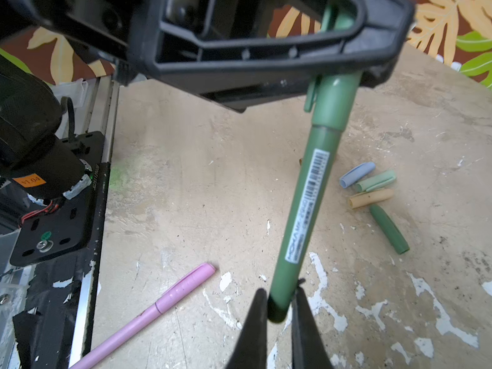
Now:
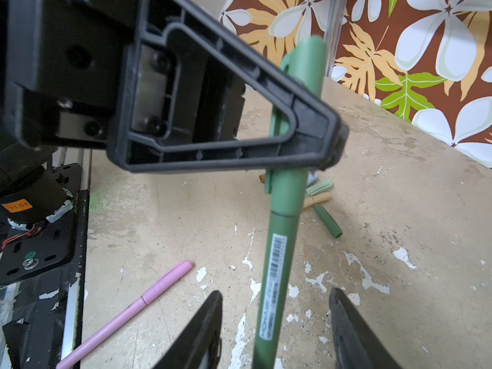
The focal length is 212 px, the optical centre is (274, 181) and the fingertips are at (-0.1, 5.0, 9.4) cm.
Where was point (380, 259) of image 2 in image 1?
[463, 293]
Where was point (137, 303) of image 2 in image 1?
[151, 312]
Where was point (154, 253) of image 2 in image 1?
[173, 247]
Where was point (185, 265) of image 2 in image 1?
[208, 268]
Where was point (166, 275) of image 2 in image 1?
[186, 278]
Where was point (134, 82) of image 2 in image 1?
out of view
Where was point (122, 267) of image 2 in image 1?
[138, 260]
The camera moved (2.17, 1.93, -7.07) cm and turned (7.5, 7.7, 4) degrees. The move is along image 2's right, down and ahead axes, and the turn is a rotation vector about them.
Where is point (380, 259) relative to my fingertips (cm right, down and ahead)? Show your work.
In image 1: (463, 293)
Lens distortion: small
With the camera's turn undone = (463, 293) rotated by (-7.5, -7.7, -4) degrees = (436, 304)
Parallax in x = 436 - 380 = 56 px
Pixels from centre = 436 - 274 = 162 px
Depth = (focal length × move right - pixels from centre × move ahead) / parallax = (212 × 2.17 - 162 × (-7.07)) / 56 = (460.04 - (-1145.34)) / 56 = 1605.38 / 56 = 28.7 cm
Right of the camera ≈ 14.4 cm
Down from the camera ≈ 10.0 cm
Offset = (right, down, depth) - fingertips = (14.4, 10.0, 28.7) - (-0.1, 5.0, 9.4) = (14.5, 5.0, 19.3) cm
Between the fingers? no
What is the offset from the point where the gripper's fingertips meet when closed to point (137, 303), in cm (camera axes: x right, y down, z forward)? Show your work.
In image 1: (151, 312)
Lens distortion: small
With the camera's turn undone = (151, 312) rotated by (-7.5, -7.7, -4) degrees = (106, 382)
Parallax in y = 382 - 303 = 79 px
Pixels from centre = 382 - 181 = 201 px
Depth = (focal length × move down - pixels from centre × move ahead) / parallax = (212 × 1.93 - 201 × (-7.07)) / 79 = (409.16 - (-1421.07)) / 79 = 1830.23 / 79 = 23.2 cm
Right of the camera ≈ -15.0 cm
Down from the camera ≈ 12.6 cm
Offset = (right, down, depth) - fingertips = (-15.0, 12.6, 23.2) - (-0.1, 5.0, 9.4) = (-14.9, 7.6, 13.8) cm
Between the fingers? no
